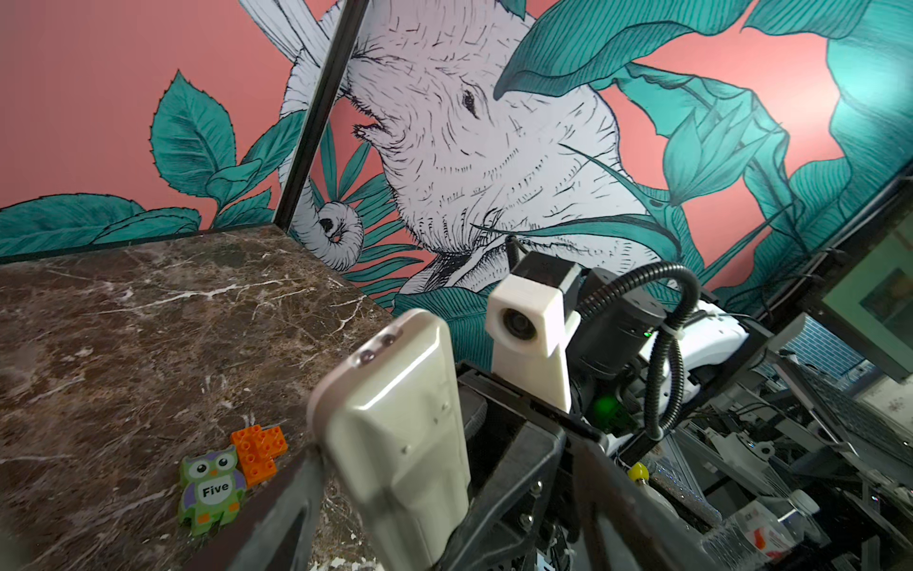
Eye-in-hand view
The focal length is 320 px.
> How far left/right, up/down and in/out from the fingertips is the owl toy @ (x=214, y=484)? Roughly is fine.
24 cm to the left, 24 cm down and 15 cm forward
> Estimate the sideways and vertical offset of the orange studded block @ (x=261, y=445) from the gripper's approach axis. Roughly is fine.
22 cm to the left and 25 cm down
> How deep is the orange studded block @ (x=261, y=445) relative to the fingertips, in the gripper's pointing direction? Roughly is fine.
20 cm
